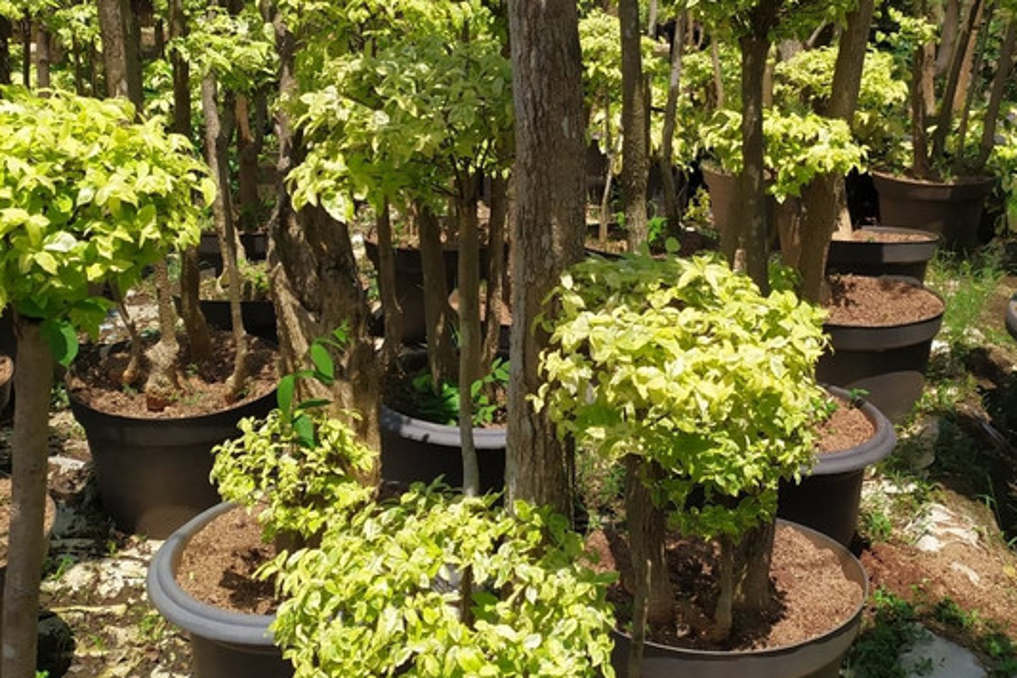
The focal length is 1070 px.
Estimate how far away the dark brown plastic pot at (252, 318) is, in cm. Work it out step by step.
Edge pixels: (205, 321), (276, 321)
Actual size ≈ 33.8 cm
Size in the image = 276 − 205 = 71 px
Distance from the camera = focal length × actual size ÷ size in the image = 1070 × 33.8 ÷ 71 = 509.4 cm
